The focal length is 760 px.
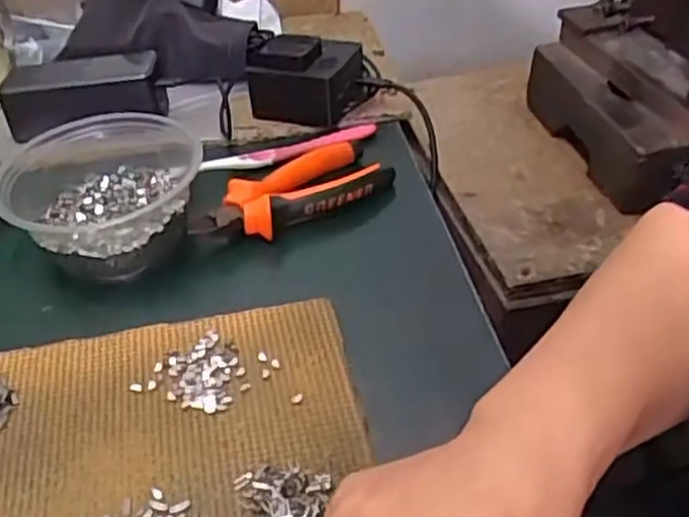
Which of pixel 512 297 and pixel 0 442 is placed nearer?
pixel 0 442

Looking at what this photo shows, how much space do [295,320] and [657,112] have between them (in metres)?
0.30

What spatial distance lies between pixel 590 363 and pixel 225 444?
0.18m

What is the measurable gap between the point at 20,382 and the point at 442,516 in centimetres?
26.4

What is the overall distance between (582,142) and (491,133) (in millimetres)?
72

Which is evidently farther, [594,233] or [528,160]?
[528,160]

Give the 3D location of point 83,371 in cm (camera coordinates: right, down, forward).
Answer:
(-14.8, 6.4, 42.0)

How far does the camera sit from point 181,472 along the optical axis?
366 mm

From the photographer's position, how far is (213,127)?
682 mm

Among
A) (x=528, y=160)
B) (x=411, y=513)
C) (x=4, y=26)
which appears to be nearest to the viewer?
(x=411, y=513)

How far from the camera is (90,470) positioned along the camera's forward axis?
0.37m

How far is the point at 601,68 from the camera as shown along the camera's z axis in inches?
23.03

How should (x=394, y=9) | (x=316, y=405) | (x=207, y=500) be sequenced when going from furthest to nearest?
(x=394, y=9) > (x=316, y=405) > (x=207, y=500)

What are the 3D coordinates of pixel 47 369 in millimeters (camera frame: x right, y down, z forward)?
(-170, 63, 420)

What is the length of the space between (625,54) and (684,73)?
1.71 inches

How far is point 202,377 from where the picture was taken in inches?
16.08

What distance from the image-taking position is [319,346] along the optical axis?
0.42m

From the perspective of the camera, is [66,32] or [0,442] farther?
[66,32]

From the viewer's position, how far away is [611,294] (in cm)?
35.3

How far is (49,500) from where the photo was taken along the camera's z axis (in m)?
0.36

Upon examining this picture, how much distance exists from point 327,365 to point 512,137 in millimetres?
308

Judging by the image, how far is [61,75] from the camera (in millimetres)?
602

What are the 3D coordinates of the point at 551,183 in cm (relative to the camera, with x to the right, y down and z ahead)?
(15.3, -5.5, 58.0)
